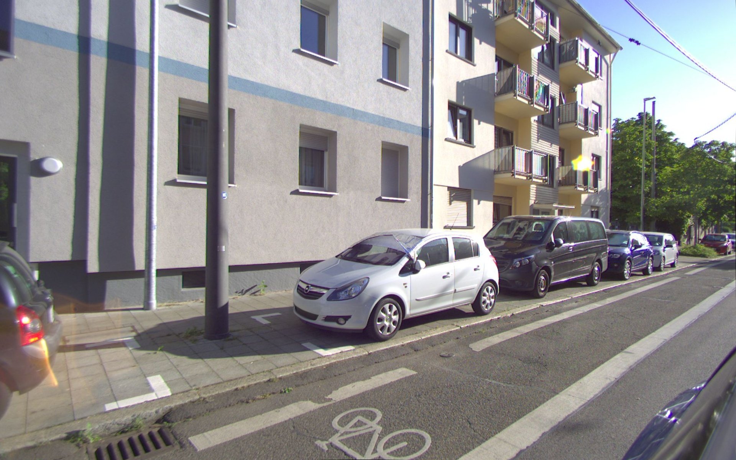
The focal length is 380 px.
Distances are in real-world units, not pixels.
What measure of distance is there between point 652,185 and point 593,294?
937 inches

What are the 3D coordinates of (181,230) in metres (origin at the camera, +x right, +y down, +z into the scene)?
(-3.31, 0.08, 6.94)

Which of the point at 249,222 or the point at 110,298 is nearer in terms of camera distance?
the point at 110,298

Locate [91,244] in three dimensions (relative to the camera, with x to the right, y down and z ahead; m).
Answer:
(-4.35, 0.30, 6.09)

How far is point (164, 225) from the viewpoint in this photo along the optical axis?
678 centimetres

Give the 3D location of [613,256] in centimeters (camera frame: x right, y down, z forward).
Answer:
(781, 93, 1190)

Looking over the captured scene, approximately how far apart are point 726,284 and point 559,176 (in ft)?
25.1

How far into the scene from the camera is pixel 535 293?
8.60 metres

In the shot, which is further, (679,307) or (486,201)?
(486,201)

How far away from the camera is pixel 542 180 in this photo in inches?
602

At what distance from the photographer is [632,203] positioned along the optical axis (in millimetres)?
26798

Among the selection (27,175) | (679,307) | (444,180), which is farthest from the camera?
(444,180)

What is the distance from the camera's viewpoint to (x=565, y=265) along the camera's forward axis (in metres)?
9.27

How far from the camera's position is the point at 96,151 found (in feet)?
20.0

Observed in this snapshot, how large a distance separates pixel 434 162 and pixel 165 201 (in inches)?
306

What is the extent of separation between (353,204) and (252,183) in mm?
2709

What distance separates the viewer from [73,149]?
19.6 feet

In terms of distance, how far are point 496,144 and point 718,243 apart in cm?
2462

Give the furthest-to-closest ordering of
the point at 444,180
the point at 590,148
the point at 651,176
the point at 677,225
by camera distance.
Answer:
the point at 677,225 → the point at 651,176 → the point at 590,148 → the point at 444,180

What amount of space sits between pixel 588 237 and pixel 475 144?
4.79 metres

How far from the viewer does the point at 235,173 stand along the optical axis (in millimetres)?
7589

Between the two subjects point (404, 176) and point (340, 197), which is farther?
point (404, 176)

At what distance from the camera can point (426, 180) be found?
37.1 ft
